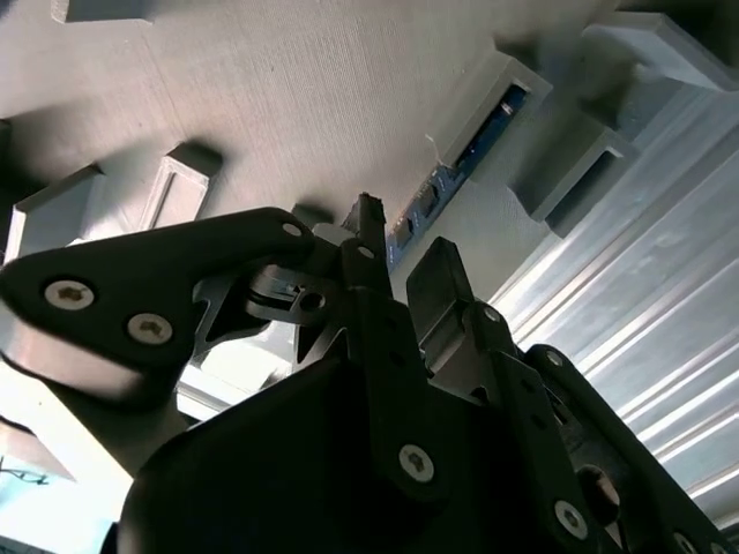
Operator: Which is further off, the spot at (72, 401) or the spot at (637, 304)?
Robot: the spot at (637, 304)
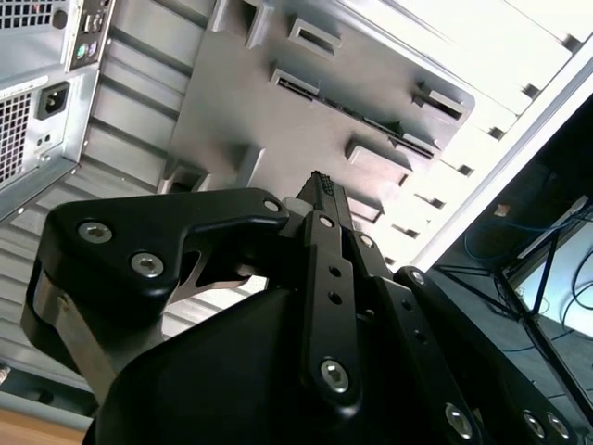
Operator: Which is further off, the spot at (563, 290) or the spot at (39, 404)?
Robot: the spot at (563, 290)
